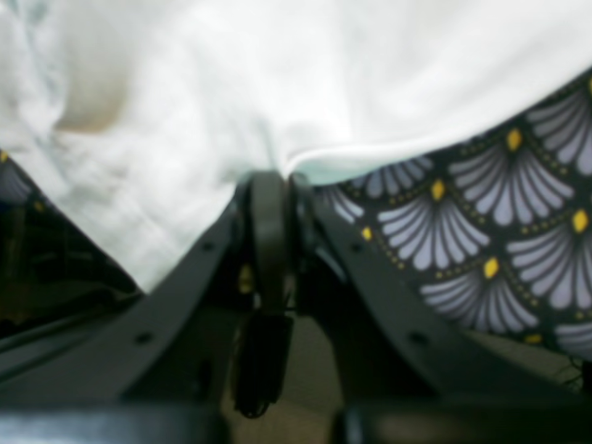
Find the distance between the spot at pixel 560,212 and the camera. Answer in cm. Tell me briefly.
The spot at pixel 560,212 is at a depth of 9.6 centimetres.
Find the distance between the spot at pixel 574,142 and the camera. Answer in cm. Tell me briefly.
The spot at pixel 574,142 is at a depth of 9.6 centimetres.
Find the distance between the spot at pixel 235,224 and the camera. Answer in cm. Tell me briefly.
The spot at pixel 235,224 is at a depth of 9.1 centimetres.
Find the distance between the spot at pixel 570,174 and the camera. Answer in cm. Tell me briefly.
The spot at pixel 570,174 is at a depth of 9.6 centimetres.
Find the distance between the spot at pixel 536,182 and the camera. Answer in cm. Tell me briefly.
The spot at pixel 536,182 is at a depth of 9.8 centimetres.
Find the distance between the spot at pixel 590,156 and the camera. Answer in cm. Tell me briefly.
The spot at pixel 590,156 is at a depth of 9.5 centimetres.
